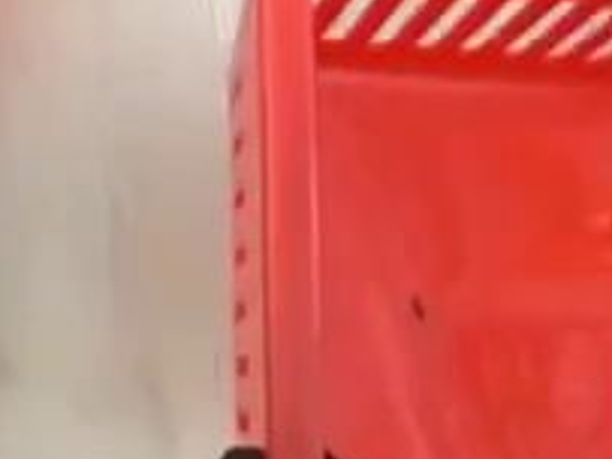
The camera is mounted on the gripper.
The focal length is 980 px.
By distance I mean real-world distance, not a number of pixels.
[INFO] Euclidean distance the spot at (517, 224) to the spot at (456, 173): 1.7 centimetres.
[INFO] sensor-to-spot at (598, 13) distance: 19.1 centimetres.
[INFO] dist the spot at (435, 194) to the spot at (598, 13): 4.4 centimetres.
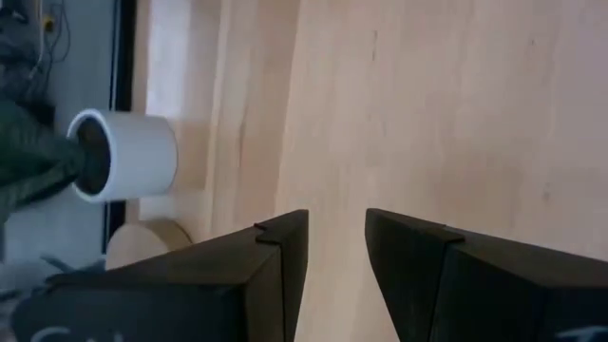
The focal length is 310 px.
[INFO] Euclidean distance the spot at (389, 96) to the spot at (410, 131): 3.3 centimetres.
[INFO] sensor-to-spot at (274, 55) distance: 29.2 centimetres.
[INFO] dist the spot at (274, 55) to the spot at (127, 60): 23.3 centimetres.
